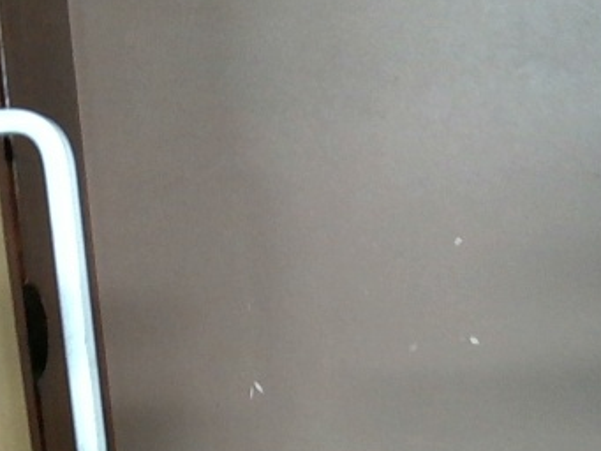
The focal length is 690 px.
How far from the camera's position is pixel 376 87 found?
376mm

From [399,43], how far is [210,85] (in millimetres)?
101

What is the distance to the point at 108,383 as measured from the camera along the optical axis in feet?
1.243

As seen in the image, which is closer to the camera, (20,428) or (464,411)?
(20,428)

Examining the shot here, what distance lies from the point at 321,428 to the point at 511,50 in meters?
0.227

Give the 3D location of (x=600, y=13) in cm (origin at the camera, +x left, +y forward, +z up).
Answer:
(-14.9, 37.8, 10.6)

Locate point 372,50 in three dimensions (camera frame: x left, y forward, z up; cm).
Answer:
(-3.6, 37.4, 9.1)

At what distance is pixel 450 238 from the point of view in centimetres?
38.3

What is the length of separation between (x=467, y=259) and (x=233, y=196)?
131mm

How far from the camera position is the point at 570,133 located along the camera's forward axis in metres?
0.381

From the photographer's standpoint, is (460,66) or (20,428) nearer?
(20,428)

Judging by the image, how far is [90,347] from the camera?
8.61 inches

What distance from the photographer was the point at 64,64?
13.71 inches

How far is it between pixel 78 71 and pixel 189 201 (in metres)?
0.094

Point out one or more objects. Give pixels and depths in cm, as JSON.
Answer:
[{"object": "drawer", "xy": [18, 288], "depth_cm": 23.8}, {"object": "white handle", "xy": [71, 344], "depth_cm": 21.5}]

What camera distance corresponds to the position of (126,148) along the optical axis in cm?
37.2

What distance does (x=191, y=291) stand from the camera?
37.9 cm
